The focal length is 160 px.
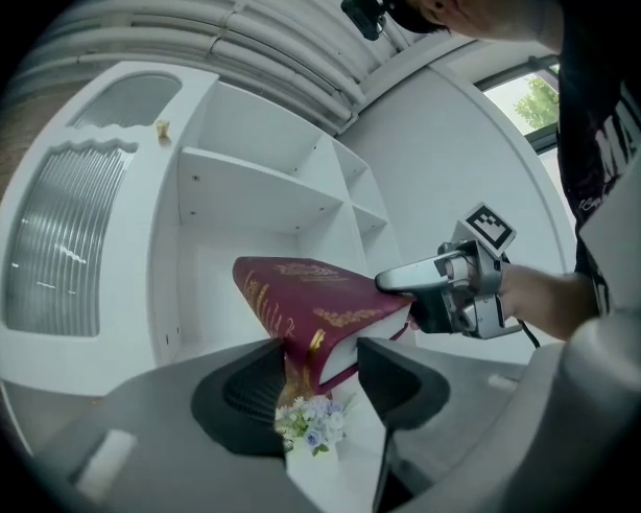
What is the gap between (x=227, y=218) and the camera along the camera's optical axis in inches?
14.90

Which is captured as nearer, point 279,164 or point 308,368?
point 308,368

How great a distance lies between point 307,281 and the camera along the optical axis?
0.493 ft

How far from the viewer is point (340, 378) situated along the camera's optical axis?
0.103 metres

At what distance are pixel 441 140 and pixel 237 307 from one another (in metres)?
1.268

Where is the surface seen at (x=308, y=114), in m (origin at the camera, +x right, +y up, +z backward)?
(-0.080, 0.987, -0.877)

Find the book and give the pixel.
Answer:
[308, 295]

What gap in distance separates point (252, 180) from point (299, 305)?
27.3 centimetres

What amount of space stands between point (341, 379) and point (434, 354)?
0.071m

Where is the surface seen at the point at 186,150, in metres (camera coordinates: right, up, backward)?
(-0.208, 0.166, -0.173)

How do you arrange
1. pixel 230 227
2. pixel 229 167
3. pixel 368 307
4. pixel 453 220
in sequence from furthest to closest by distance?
pixel 453 220 → pixel 230 227 → pixel 229 167 → pixel 368 307

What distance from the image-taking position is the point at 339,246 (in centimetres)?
43.3

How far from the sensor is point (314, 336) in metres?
0.097

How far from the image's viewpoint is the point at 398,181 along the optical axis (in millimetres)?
869

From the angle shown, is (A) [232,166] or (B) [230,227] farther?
(B) [230,227]

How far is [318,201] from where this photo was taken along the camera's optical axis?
398mm

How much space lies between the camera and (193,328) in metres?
0.285

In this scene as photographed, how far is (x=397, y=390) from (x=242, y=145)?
691 millimetres
